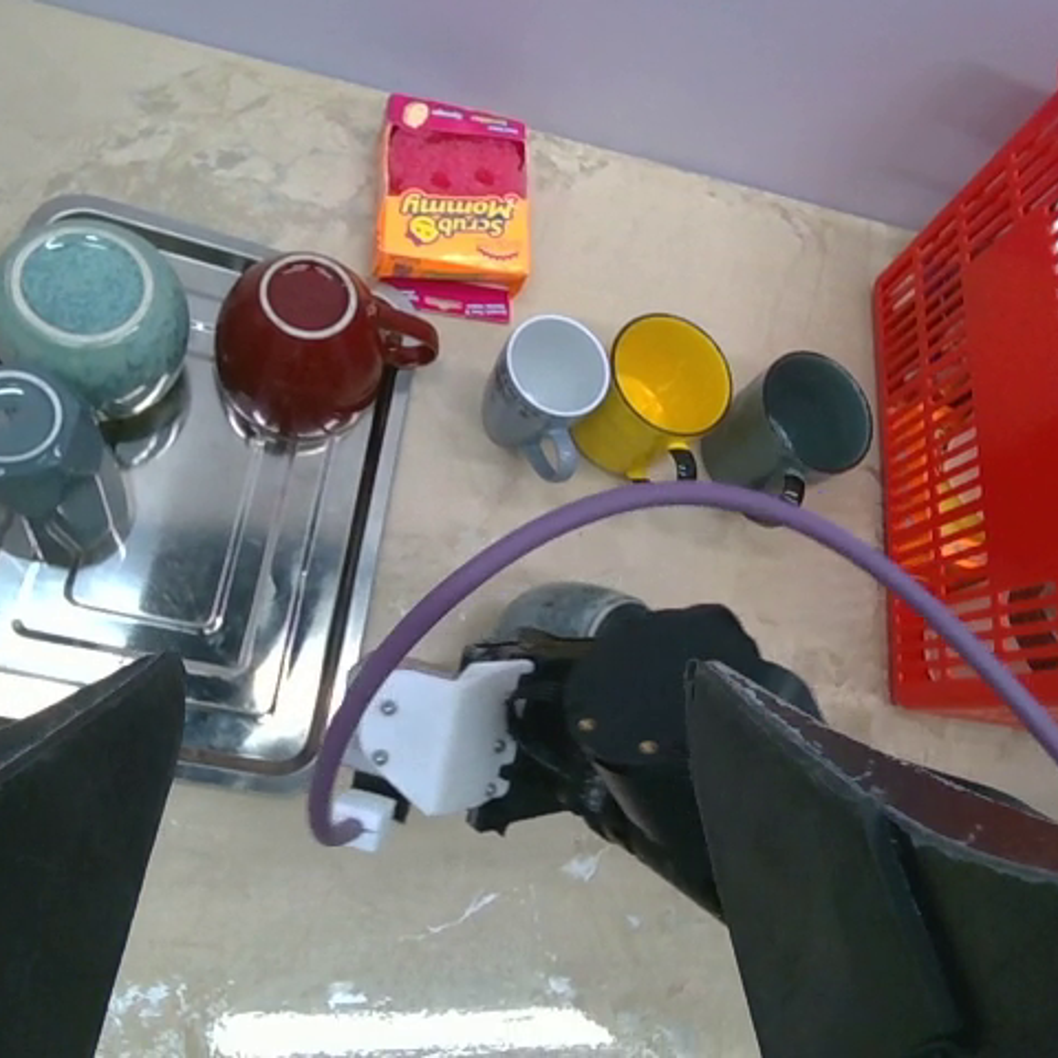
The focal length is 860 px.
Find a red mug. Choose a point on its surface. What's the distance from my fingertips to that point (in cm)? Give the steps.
Where the fingertips would meet: at (431, 678), depth ≈ 14.8 cm
Red mug: at (305, 340), depth ≈ 49.3 cm
Ahead = object depth − fingertip depth = 49.3 − 14.8 = 34.5 cm
Right of the fingertips ≈ -9.2 cm
Down from the fingertips ≈ -13.7 cm
Straight-line distance = √(ahead² + right² + down²) = √(34.5² + (-9.2)² + (-13.7)²) = 38.2 cm
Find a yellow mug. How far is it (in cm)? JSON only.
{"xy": [668, 395], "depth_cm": 61.5}
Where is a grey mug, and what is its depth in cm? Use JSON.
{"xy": [27, 463], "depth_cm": 40.0}
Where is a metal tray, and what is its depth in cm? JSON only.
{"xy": [241, 571], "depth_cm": 52.8}
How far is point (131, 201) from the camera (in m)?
0.574
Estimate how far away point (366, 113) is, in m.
0.652
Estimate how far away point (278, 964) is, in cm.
47.4
